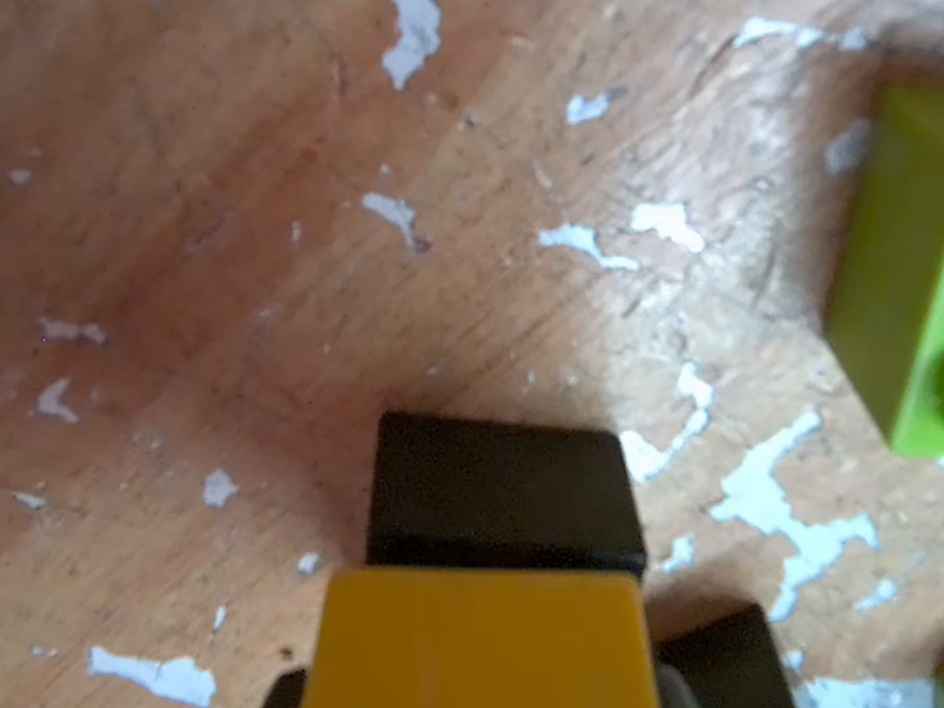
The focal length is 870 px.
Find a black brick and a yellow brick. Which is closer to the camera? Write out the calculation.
Black brick: at (497, 496), depth ≈ 10.1 cm
Yellow brick: at (482, 684), depth ≈ 7.7 cm
Comparison: 7.7 < 10.1
Closer to the camera: yellow brick
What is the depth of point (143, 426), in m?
0.111
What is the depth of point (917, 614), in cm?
13.0
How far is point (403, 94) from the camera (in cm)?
9.3
